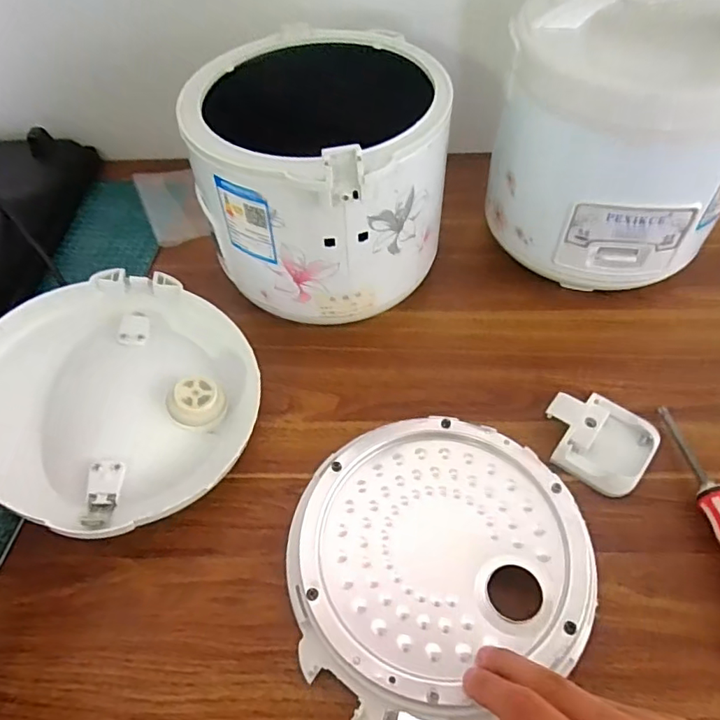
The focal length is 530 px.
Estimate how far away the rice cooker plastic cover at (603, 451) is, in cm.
40.8
